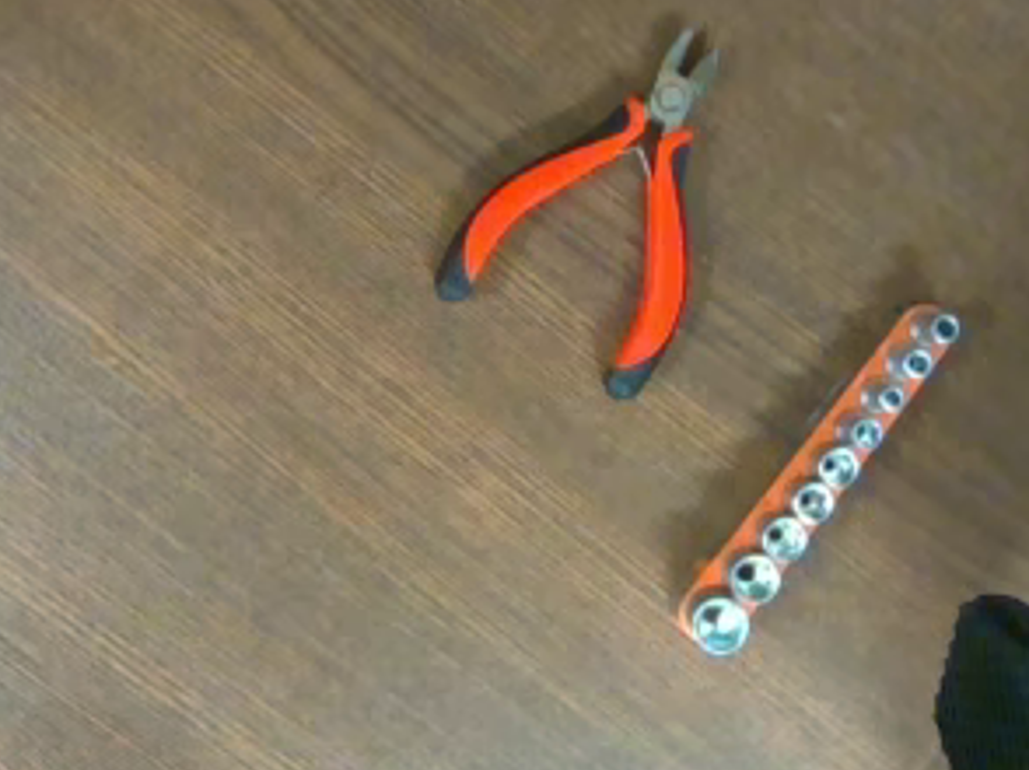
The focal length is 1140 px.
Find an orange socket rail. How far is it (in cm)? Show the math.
Location: (743, 579)
Edges: (696, 643), (936, 307)
Span in pixels = √((936 - 696)² + (643 - 307)²) = 413 px
Actual span ≈ 12.1 cm
Distance = focal length · actual span / span in pixels = 1140 · 12.1 / 413 = 33.4 cm
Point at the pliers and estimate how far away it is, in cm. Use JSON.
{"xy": [642, 131], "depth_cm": 34.2}
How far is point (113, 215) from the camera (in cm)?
34.3
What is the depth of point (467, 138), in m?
0.347
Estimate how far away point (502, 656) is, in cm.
33.7
